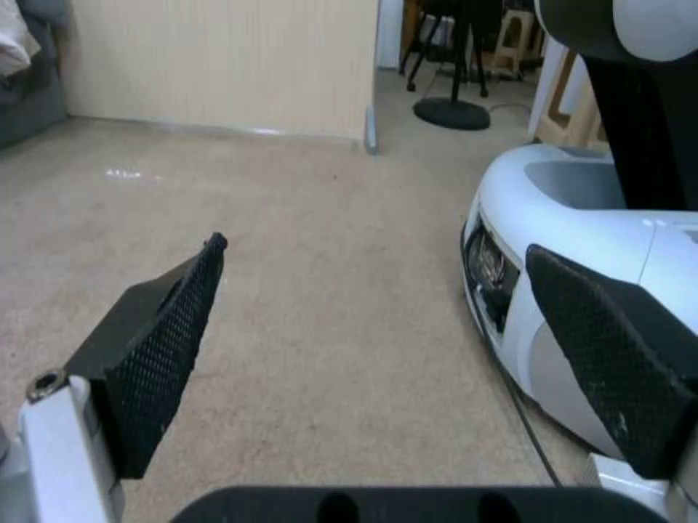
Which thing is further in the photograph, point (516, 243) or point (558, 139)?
point (558, 139)

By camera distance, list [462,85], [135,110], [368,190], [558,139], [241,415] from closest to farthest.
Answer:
[241,415], [368,190], [558,139], [135,110], [462,85]

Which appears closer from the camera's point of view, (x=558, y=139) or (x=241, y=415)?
(x=241, y=415)

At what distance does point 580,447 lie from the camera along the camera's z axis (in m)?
0.496

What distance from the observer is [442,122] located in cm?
168.5

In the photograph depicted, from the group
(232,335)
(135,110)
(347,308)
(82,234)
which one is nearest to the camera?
(232,335)

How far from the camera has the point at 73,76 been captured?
4.291ft

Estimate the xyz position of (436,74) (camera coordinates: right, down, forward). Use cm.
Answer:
(64.8, -106.1, 265.4)

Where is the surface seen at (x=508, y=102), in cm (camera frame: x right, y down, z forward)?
(101.1, -77.1, 225.3)

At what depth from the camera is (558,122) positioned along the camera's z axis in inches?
49.96

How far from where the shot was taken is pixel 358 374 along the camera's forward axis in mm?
570

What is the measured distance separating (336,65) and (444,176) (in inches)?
19.67

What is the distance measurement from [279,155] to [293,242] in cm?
47.4

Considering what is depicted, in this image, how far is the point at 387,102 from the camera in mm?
1950

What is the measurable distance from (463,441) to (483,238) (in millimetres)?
265

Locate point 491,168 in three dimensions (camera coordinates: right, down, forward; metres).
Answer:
(0.264, -0.132, 0.662)

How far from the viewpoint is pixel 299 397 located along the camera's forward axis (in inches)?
20.88

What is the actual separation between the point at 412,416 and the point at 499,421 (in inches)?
5.17

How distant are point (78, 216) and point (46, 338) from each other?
1.203ft

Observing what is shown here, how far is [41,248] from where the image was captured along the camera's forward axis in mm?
732

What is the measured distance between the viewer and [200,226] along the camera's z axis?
33.61 inches

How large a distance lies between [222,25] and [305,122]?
37.7 cm

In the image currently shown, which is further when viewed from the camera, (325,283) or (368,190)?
(368,190)
